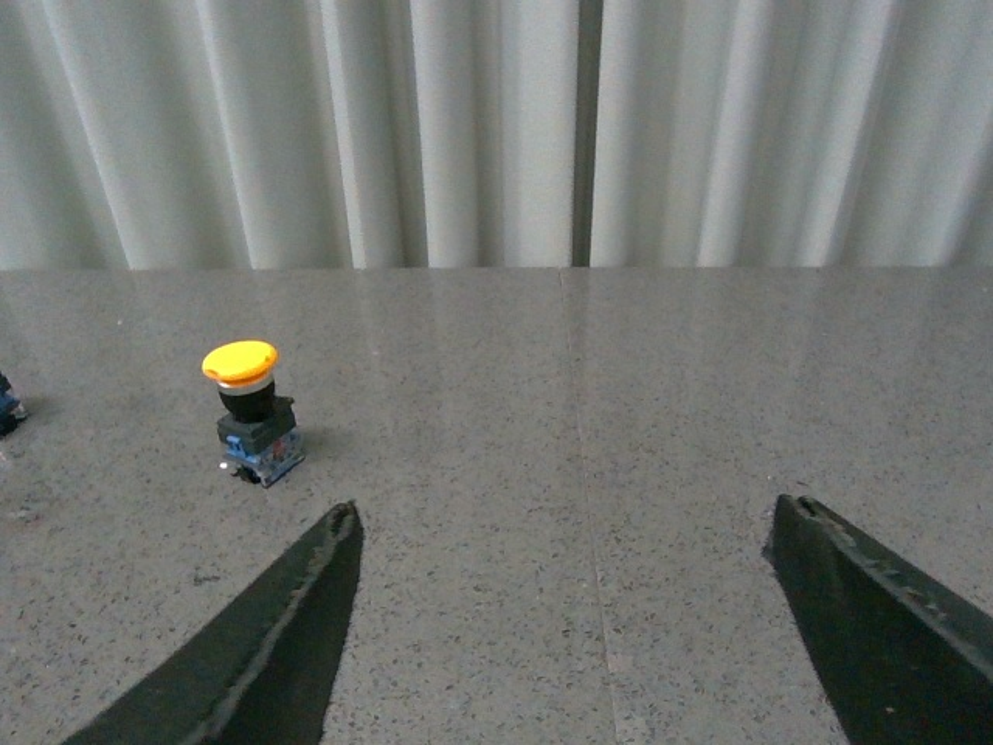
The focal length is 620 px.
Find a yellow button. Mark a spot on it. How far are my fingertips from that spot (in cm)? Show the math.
Where the fingertips would meet: at (545, 518), depth ≈ 10.0 cm
Yellow button: at (239, 363), depth ≈ 32.1 cm
Ahead = object depth - fingertip depth = 32.1 - 10.0 = 22.1 cm
Right of the fingertips ≈ -14.2 cm
Down from the fingertips ≈ -3.1 cm
Distance = √(ahead² + right² + down²) = √(22.1² + (-14.2)² + (-3.1)²) = 26.5 cm
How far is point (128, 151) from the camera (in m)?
0.62
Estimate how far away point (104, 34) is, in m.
0.57
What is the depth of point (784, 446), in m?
0.39
